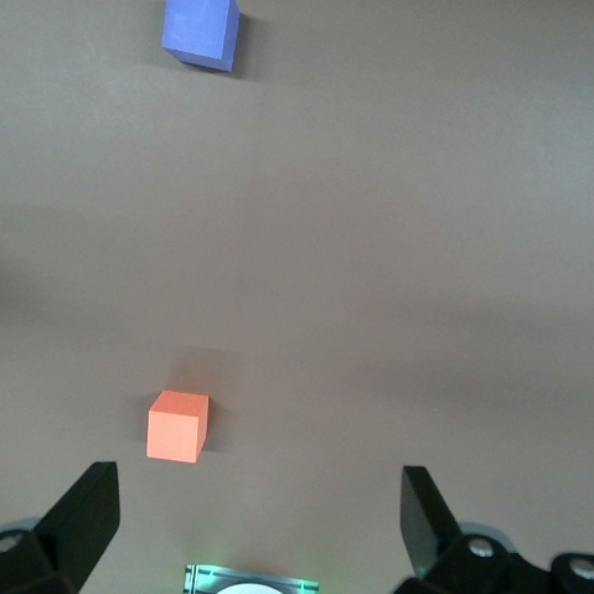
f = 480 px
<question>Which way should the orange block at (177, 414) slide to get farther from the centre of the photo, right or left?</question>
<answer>Left</answer>
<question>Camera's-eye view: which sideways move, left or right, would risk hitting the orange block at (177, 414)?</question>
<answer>Left</answer>
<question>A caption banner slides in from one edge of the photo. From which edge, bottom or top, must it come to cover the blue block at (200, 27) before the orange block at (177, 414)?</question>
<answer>Top</answer>
